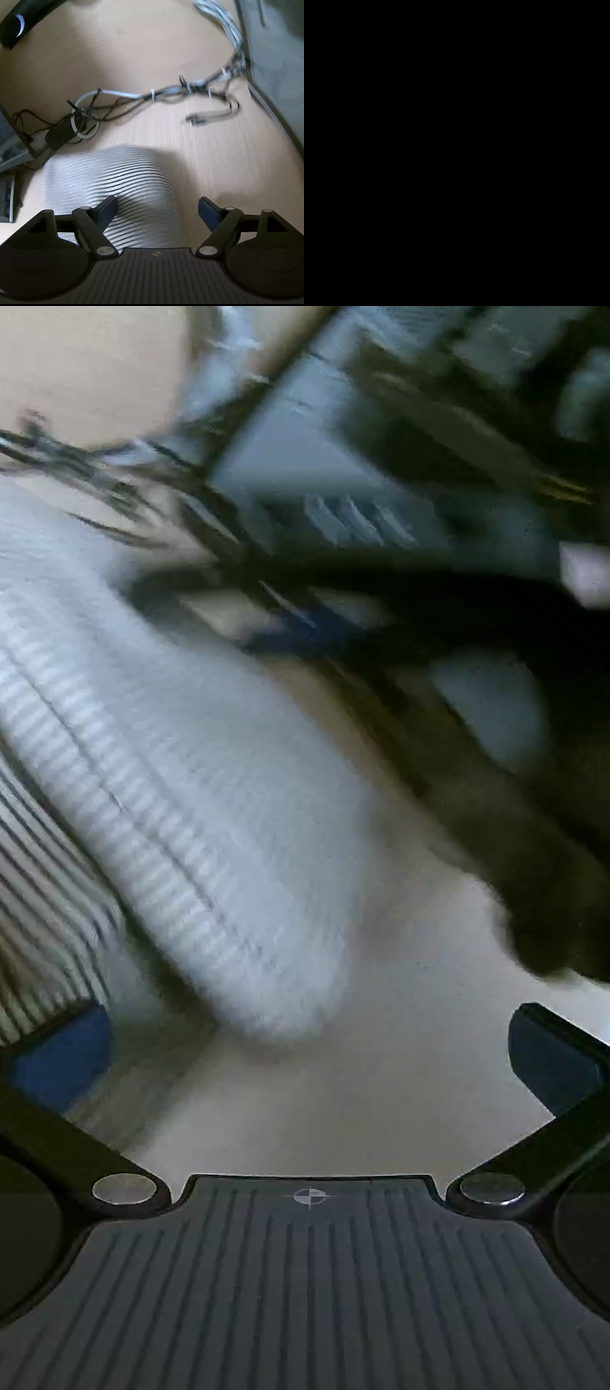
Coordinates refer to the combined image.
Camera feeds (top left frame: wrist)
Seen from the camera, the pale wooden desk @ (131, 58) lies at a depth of 12.3 in.
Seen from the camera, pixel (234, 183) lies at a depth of 7.3 in.
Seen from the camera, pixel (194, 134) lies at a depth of 10.2 in.
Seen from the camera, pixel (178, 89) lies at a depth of 13.1 in.
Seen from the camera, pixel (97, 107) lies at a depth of 14.2 in.
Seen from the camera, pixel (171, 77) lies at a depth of 13.2 in.
